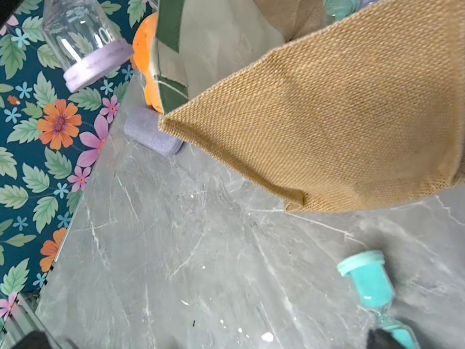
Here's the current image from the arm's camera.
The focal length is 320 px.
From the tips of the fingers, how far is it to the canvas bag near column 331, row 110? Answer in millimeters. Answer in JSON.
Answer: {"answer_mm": 177}
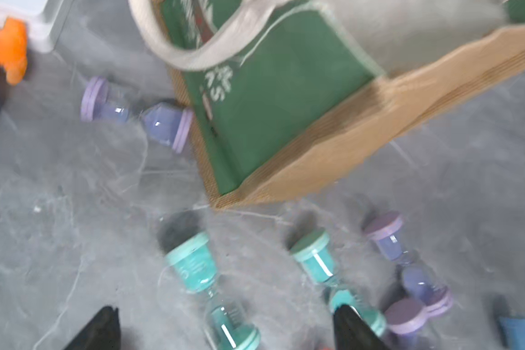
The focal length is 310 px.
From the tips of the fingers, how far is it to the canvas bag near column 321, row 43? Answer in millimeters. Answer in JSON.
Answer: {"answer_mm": 103}
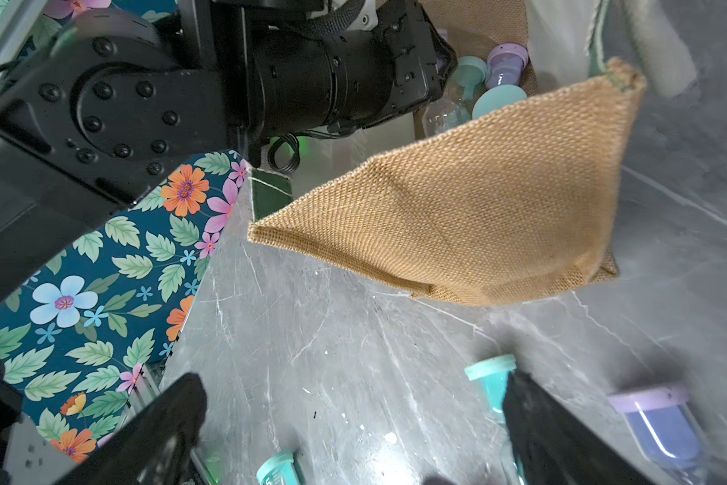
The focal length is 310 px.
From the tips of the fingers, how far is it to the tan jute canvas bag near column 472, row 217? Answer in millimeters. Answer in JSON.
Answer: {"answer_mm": 119}
